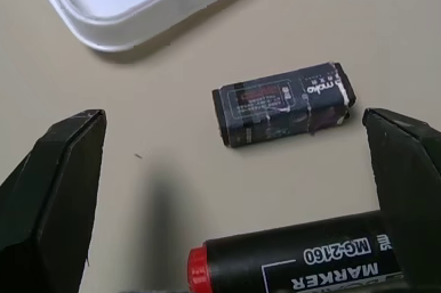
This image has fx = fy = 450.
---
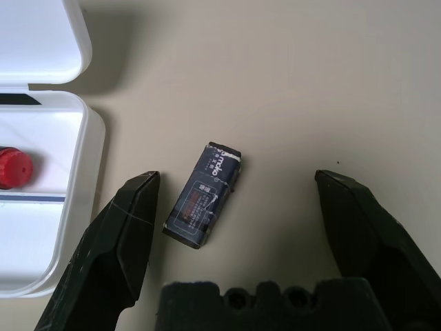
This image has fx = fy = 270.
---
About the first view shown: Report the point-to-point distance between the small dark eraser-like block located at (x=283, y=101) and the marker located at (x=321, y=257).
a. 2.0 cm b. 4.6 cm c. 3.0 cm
b.
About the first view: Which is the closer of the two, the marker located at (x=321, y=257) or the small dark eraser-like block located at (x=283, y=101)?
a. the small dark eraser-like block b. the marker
b.
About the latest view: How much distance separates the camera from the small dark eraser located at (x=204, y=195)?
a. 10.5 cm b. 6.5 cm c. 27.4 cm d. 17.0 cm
a.
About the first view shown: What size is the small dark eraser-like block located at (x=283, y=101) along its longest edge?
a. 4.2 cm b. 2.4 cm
a.
